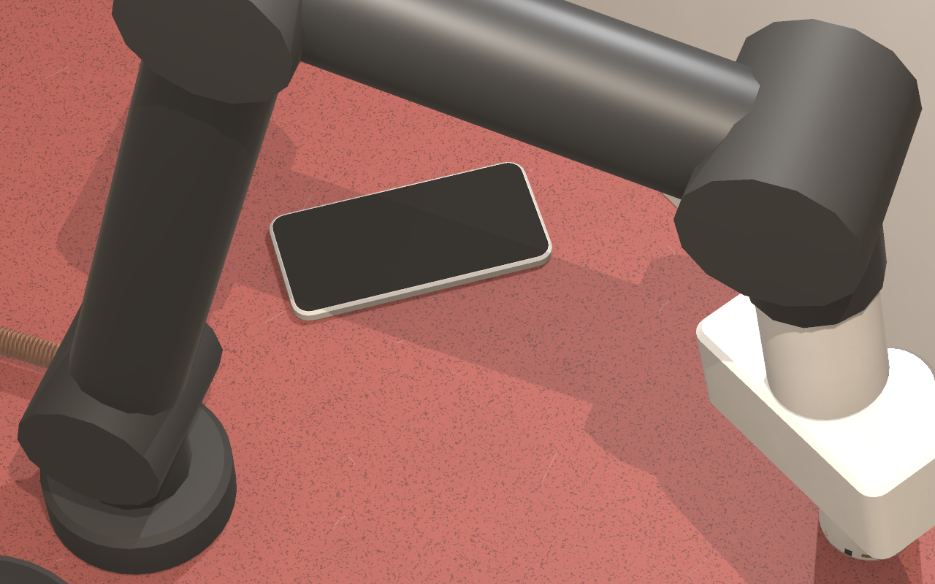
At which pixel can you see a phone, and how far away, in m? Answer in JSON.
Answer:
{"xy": [409, 241], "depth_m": 1.728}

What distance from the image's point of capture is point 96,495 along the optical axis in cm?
156.5

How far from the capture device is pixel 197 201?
1.340m

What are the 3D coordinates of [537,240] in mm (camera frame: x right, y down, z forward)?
(40, -30, 1726)

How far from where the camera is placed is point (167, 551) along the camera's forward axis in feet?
5.239

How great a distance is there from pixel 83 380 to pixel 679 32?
0.612 meters

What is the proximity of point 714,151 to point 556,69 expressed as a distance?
70mm

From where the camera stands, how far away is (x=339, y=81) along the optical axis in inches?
71.20

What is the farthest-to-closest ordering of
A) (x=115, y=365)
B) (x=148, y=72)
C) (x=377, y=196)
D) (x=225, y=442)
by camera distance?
(x=377, y=196) → (x=225, y=442) → (x=115, y=365) → (x=148, y=72)

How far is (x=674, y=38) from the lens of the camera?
1.986 meters

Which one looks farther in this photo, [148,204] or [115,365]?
[115,365]

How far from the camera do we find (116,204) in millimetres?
1377

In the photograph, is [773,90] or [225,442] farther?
[225,442]

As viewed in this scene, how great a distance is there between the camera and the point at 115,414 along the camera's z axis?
151.1 cm

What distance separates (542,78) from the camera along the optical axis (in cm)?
119.3

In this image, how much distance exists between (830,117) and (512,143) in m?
0.611

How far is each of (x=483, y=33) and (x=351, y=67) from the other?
58 mm

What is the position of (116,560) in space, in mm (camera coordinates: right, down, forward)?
(-187, 143, 1599)
